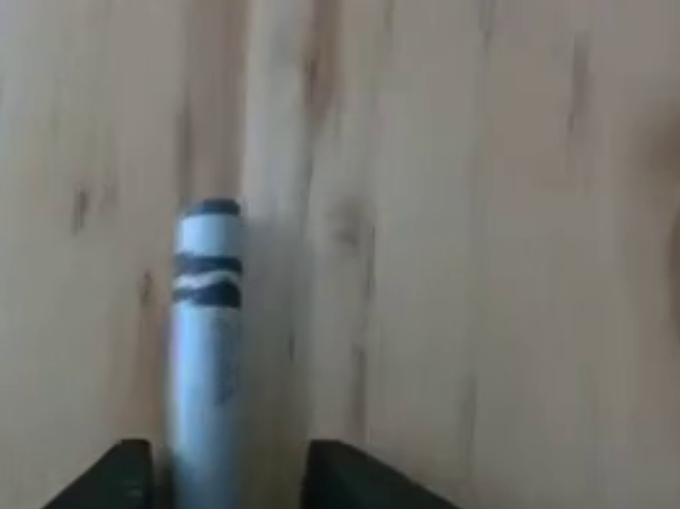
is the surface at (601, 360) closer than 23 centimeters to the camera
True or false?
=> True
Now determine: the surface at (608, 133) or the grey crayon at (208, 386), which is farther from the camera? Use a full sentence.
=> Between the surface at (608, 133) and the grey crayon at (208, 386), the object deeper in the scene is the surface at (608, 133).
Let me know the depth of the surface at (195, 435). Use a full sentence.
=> Looking through the camera, the surface at (195, 435) is about 10.3 centimeters away.
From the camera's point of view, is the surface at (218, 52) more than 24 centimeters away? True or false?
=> False
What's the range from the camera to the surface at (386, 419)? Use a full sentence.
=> From where the picture was taken, the surface at (386, 419) is about 11.3 centimeters away.
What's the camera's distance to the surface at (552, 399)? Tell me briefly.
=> The surface at (552, 399) is at a depth of 11.6 centimeters.
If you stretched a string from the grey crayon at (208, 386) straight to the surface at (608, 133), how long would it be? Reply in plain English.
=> Straight-line distance, the grey crayon at (208, 386) to the surface at (608, 133): 6.5 centimeters.
